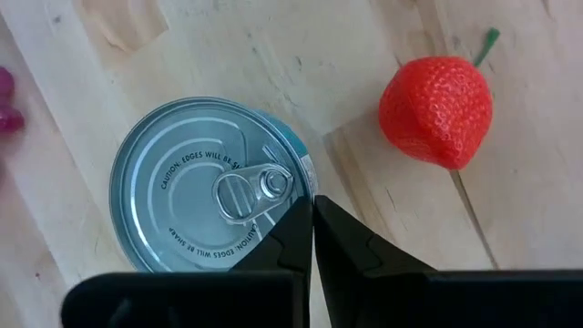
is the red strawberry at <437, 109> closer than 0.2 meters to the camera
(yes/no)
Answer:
yes
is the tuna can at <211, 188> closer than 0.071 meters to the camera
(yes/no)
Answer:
no
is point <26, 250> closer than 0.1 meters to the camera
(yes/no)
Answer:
no
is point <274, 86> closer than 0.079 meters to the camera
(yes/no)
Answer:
no
